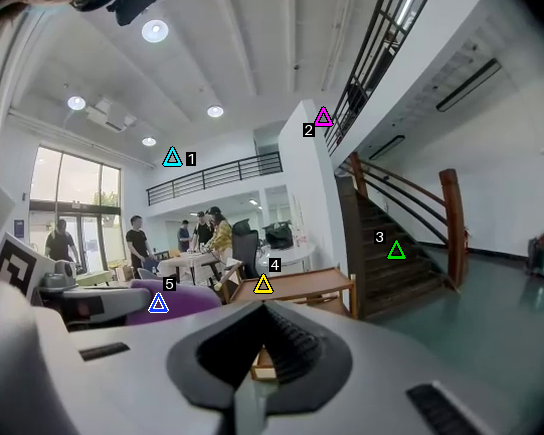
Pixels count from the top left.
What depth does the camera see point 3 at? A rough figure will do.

The z-distance from the camera to point 3 is 6 ft.

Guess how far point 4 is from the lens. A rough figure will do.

From the lens, point 4 is about 3 ft away.

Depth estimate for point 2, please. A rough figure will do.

The estimated depth of point 2 from the camera is 17 ft.

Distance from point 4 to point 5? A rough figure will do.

The segment joining point 5 and point 4 has a length of 3 ft.

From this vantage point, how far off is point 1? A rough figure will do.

The estimated depth of point 1 from the camera is 18 ft.

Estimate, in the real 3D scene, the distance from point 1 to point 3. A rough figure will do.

distance from point 1 to point 3 is roughly 24 ft

